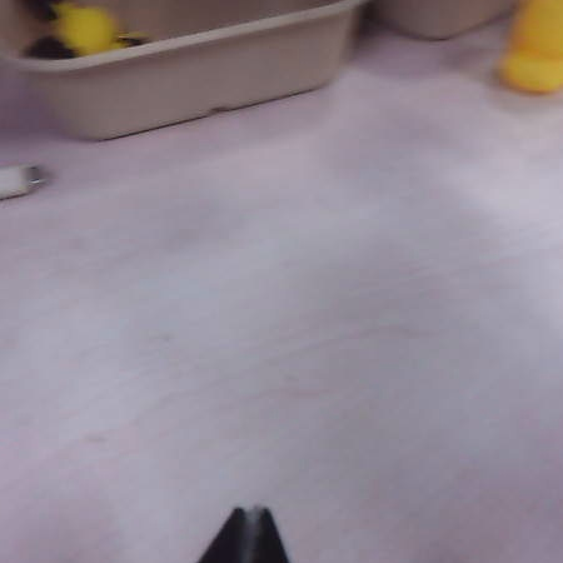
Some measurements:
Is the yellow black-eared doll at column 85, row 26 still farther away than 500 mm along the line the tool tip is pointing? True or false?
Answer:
false
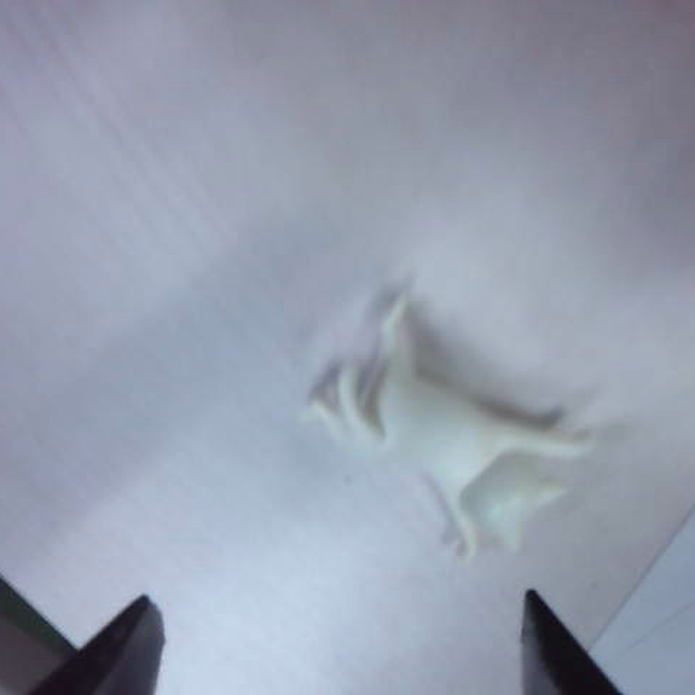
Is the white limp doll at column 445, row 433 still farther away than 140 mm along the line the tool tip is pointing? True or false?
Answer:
false
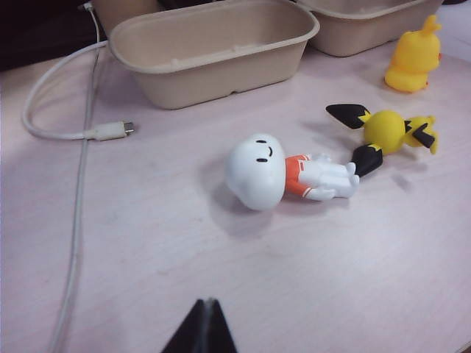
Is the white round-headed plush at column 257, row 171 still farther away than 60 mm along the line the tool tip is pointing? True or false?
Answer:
true
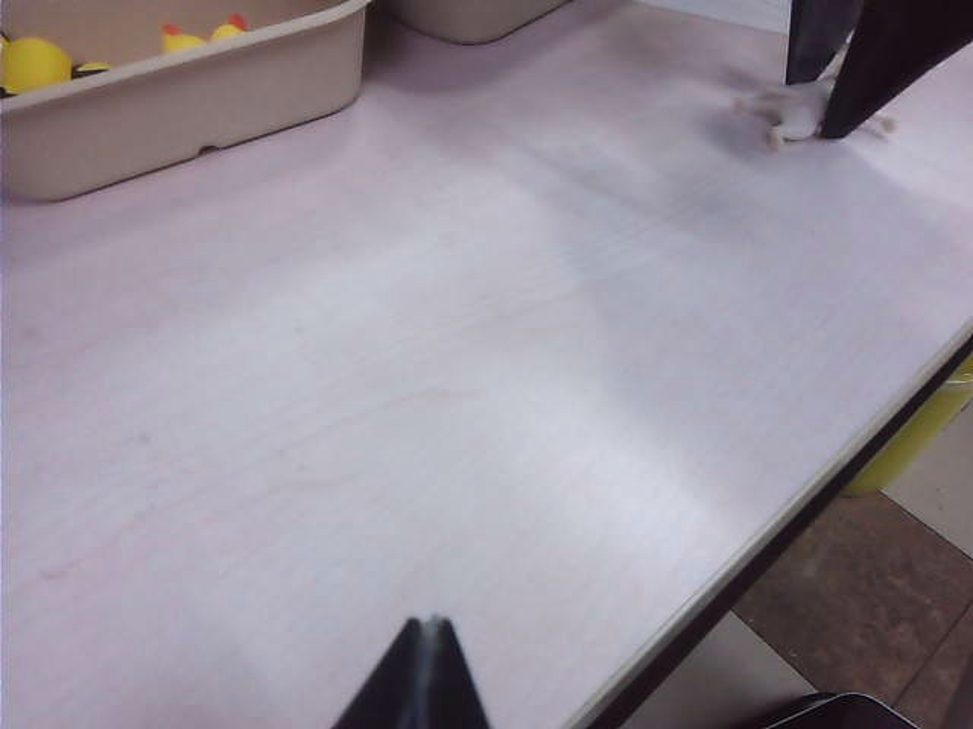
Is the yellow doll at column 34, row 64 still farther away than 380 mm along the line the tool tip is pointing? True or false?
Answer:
false
